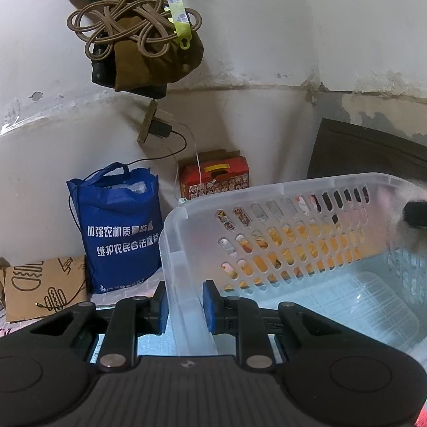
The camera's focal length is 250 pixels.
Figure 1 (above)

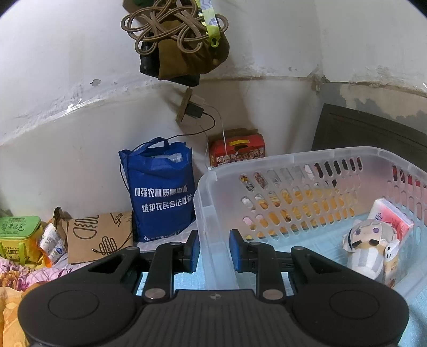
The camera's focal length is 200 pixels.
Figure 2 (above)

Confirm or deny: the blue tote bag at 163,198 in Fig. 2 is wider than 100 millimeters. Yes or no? Yes
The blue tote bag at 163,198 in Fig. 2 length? 378 millimeters.
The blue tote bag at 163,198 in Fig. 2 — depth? The depth is 682 millimeters.
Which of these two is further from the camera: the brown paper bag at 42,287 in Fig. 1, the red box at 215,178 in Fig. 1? The red box is deeper.
